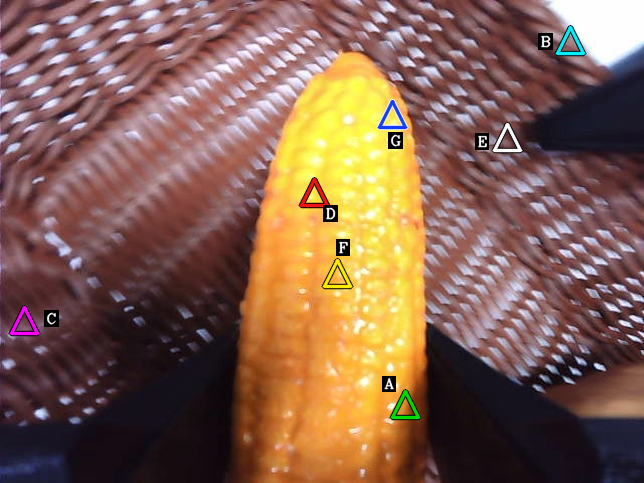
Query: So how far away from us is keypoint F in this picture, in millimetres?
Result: approximately 97 mm
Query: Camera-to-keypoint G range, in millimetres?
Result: approximately 114 mm
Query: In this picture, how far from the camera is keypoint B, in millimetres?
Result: approximately 169 mm
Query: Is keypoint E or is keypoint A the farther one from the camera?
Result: keypoint E
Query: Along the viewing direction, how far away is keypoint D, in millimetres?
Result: approximately 102 mm
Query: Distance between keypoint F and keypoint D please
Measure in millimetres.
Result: approximately 19 mm
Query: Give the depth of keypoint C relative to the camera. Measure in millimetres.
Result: approximately 155 mm
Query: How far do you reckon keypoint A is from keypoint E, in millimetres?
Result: approximately 133 mm
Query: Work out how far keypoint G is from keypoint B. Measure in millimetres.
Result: approximately 101 mm
